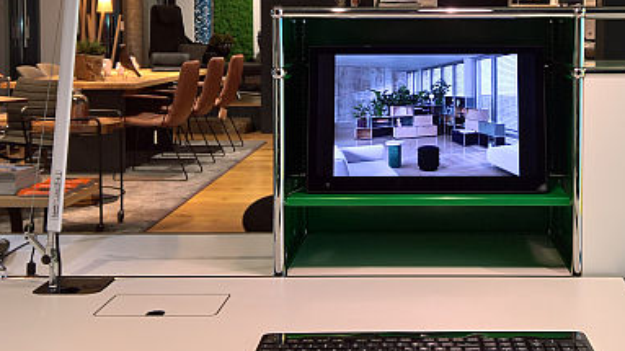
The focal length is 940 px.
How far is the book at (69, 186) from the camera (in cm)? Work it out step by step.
Endpoints: (21, 190), (95, 183)
Real size ≈ 31.4 cm
Size in pixels = √((95 - 21)² + (190 - 183)²) = 74 px
Depth = focal length × real size / size in pixels = 940 × 31.4 / 74 = 398.9 cm
